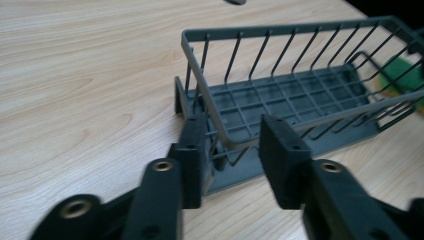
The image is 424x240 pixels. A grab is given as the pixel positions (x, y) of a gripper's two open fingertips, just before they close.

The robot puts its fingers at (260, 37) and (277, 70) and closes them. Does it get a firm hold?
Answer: Yes

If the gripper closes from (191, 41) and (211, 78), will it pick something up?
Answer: Yes

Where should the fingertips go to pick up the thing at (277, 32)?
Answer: [[234, 42], [246, 64]]

